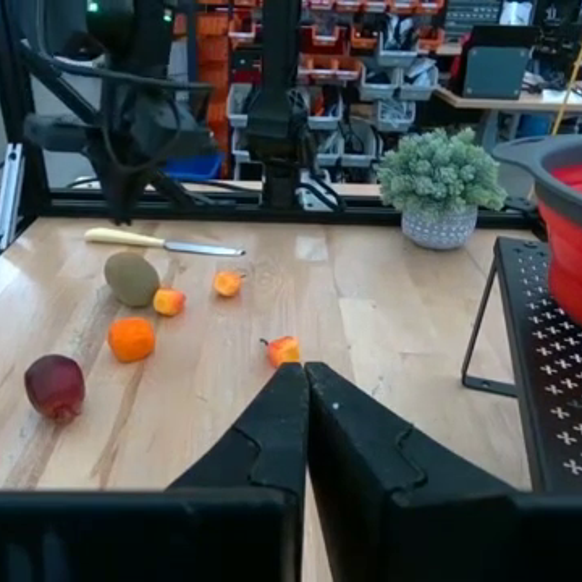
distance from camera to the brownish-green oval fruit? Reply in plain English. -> Estimated at 54.5 centimeters.
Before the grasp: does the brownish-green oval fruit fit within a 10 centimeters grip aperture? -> Yes
